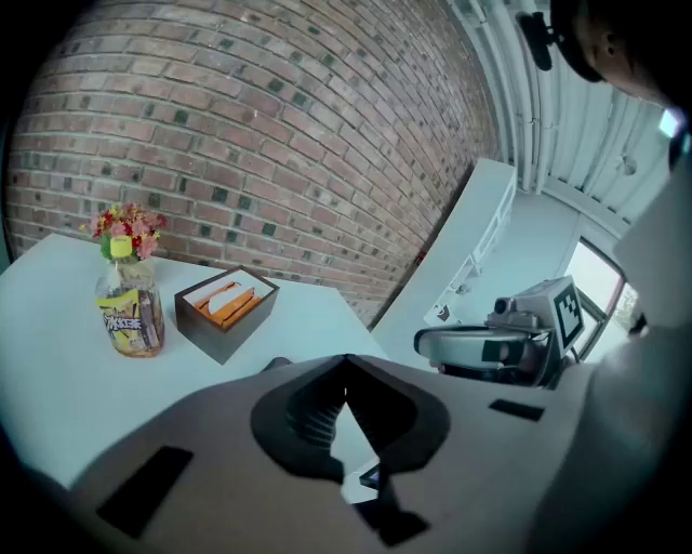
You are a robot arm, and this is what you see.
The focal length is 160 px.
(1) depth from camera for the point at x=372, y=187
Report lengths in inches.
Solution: ~24.6 in
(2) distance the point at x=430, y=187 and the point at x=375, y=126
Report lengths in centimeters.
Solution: ~49.7 cm
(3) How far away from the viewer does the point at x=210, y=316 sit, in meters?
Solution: ~0.243 m
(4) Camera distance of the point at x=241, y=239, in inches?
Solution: ~18.9 in
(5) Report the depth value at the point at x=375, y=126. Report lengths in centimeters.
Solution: ~47.2 cm
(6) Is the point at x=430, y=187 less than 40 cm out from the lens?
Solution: No
